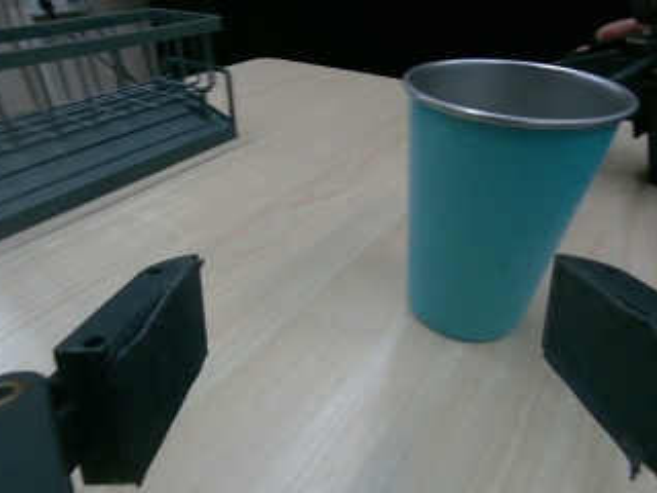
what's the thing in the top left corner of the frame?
It's a dark wire rack with a slatted or grid base.
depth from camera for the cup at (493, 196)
16.2 cm
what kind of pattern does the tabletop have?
It has a light wood grain pattern with fine streaks.
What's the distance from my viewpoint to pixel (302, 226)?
29.7 cm
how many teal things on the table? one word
One
